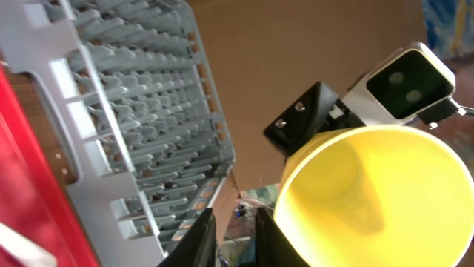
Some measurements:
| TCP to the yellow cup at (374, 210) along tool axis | 4 cm. |
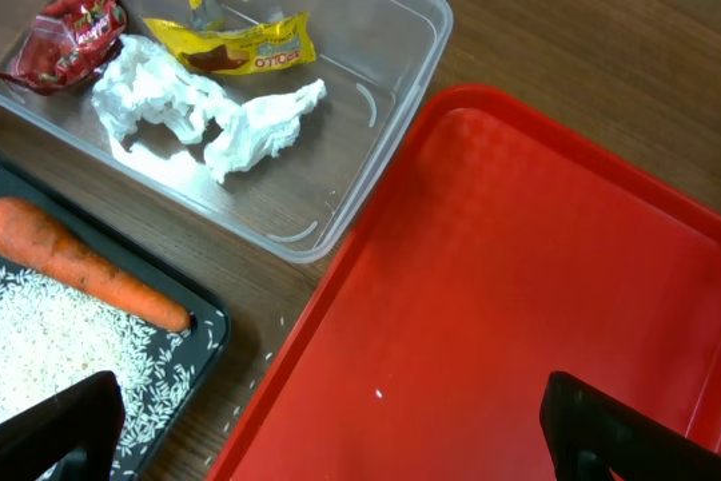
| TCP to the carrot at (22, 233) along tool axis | 18 cm. |
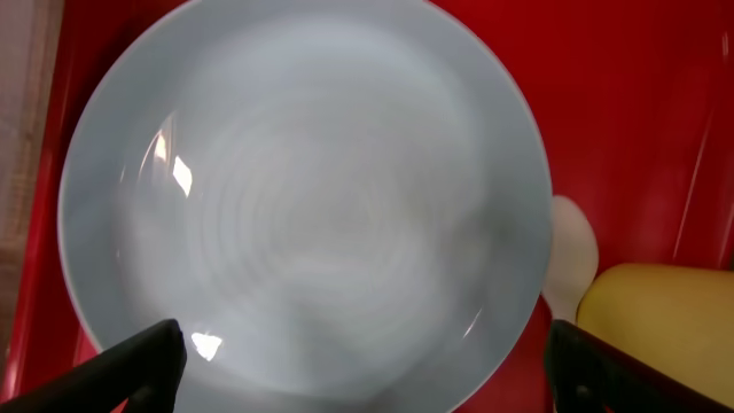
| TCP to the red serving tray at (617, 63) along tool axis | 12 cm. |
